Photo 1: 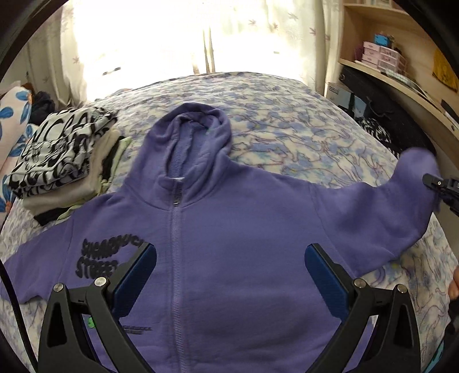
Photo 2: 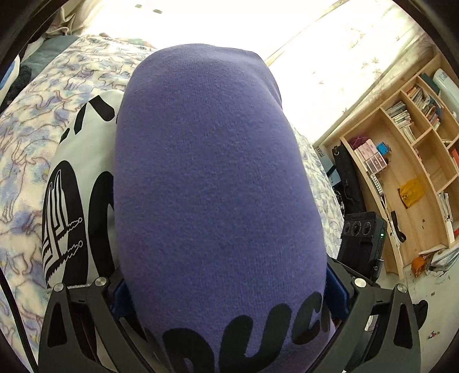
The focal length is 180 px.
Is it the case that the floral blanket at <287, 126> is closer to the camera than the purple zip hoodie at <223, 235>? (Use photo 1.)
nope
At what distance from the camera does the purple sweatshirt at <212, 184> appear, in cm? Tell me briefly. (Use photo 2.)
In camera coordinates, the purple sweatshirt at <212, 184> has a depth of 6.1 cm.
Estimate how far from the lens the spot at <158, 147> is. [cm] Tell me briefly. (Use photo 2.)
The distance from the camera to the spot at <158, 147> is 6.3 cm.
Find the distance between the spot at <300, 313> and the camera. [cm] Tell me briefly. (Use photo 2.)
Seen from the camera, the spot at <300, 313> lies at a depth of 6.0 cm.
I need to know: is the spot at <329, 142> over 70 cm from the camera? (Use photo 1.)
nope
